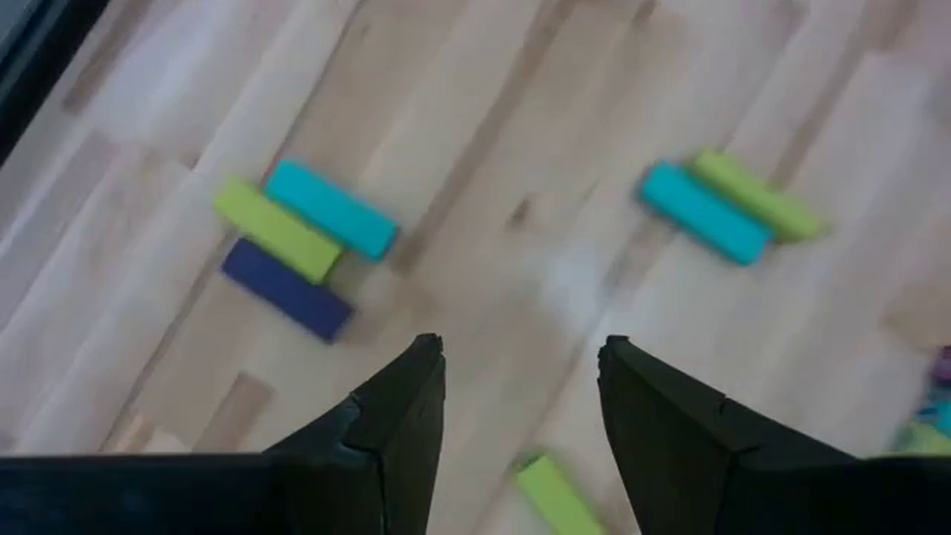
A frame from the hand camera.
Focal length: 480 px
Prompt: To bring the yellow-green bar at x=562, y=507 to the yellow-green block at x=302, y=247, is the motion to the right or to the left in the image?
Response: left

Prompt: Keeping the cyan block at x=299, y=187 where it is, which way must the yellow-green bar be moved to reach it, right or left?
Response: left

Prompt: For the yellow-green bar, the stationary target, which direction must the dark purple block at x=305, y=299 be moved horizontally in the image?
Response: right

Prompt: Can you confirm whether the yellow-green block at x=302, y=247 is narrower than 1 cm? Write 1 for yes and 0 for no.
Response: 0

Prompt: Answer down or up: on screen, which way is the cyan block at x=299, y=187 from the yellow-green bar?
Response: up

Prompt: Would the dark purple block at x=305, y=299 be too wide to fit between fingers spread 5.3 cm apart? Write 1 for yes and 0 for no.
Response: 0

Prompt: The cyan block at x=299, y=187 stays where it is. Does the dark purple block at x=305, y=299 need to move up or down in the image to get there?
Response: up

